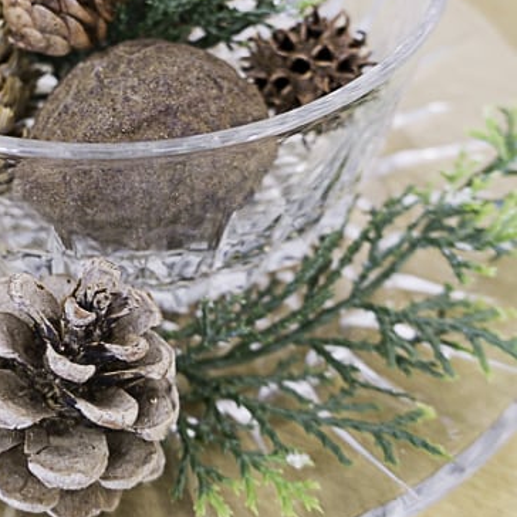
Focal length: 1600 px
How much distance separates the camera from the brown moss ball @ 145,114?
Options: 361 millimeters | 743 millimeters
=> 361 millimeters
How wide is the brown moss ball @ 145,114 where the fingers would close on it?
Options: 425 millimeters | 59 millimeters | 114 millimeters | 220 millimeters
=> 59 millimeters
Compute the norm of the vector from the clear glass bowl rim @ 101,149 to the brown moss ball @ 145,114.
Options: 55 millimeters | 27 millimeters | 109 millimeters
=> 27 millimeters
